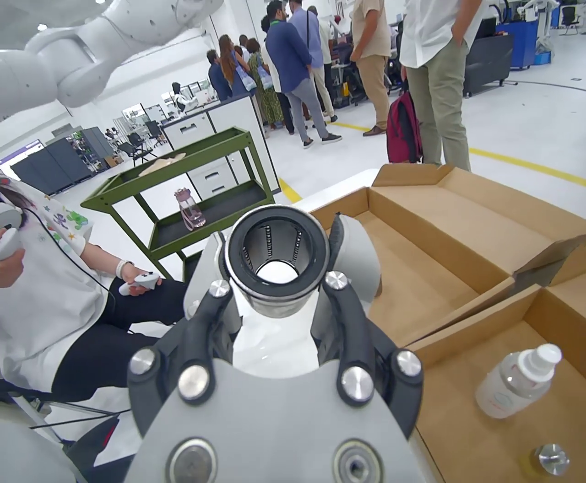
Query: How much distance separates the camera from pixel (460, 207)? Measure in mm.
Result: ~419 mm
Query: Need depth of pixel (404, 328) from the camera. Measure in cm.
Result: ~31 cm
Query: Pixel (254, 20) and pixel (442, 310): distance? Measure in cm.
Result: ~663 cm
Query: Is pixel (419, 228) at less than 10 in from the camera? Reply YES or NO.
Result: NO
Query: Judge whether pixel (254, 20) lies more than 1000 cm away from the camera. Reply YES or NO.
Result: NO
